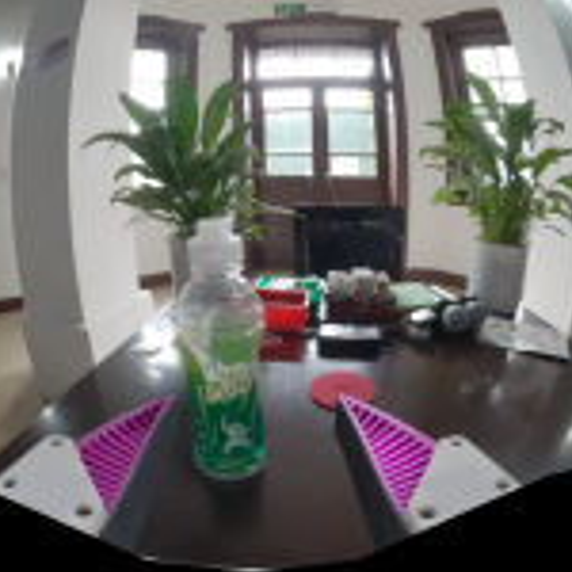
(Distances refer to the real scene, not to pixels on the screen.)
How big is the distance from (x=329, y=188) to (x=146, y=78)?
2375mm

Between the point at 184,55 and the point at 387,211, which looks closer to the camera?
the point at 387,211

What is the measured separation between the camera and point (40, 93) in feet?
2.936

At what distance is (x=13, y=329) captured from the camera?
2.007m

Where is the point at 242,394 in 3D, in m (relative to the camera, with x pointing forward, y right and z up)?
(0.251, -0.033, -0.086)

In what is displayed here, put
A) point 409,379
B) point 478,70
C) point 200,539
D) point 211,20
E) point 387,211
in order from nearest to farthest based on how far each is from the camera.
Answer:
point 200,539
point 409,379
point 387,211
point 478,70
point 211,20

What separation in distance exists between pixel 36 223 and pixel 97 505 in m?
1.425

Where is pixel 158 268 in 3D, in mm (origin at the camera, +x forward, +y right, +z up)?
(3315, -1334, 173)

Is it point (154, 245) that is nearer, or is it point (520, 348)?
point (520, 348)

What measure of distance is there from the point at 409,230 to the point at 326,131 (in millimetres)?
1369

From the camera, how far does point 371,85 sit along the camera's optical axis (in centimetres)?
299.8

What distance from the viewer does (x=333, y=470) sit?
306 millimetres

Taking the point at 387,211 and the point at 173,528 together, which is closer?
the point at 173,528

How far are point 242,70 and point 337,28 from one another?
112.4 cm

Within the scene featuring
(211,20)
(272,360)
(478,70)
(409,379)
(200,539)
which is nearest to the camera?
(200,539)

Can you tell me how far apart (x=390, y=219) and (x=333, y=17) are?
9.124ft

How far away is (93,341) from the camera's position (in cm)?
118.2

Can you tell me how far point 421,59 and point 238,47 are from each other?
190.8cm

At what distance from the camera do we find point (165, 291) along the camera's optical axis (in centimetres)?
321.2

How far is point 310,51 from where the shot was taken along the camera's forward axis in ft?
9.746

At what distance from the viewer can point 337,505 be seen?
0.260 meters

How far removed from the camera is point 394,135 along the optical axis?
9.848ft

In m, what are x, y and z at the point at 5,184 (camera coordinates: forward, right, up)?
(2.114, -2.537, 0.901)
